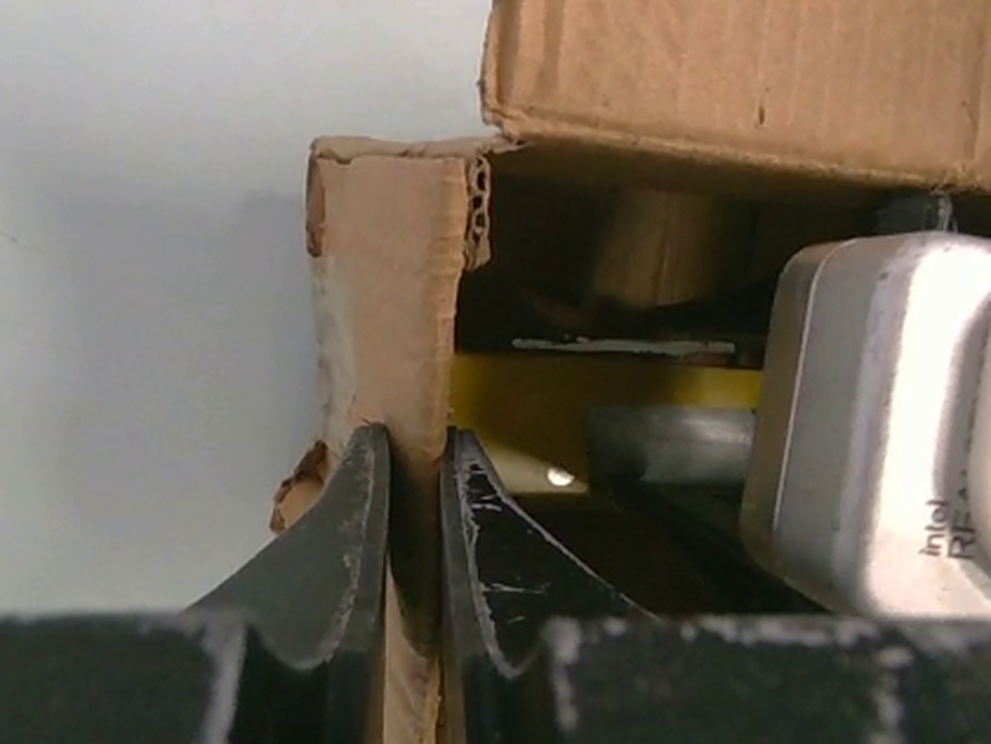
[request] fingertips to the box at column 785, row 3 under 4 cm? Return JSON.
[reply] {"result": false}
